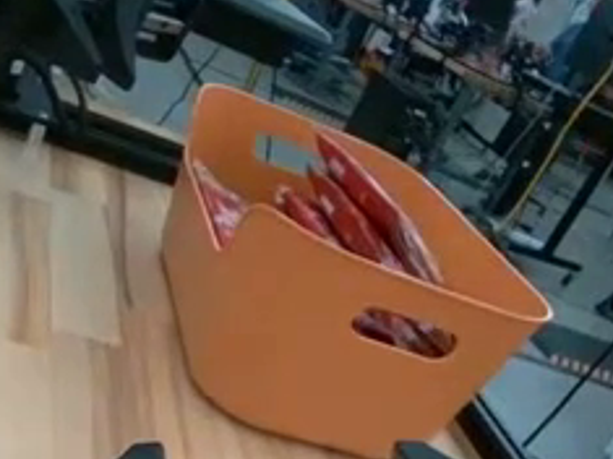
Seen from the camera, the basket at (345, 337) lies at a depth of 0.426m.
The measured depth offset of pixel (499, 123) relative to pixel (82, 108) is 4.698m.
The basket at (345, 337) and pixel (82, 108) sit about 0.413m from each other.
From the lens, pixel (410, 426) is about 0.468m away.
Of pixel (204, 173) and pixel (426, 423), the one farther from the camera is pixel (204, 173).
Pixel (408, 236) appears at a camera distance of 0.502m.
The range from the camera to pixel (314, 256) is 0.405m.
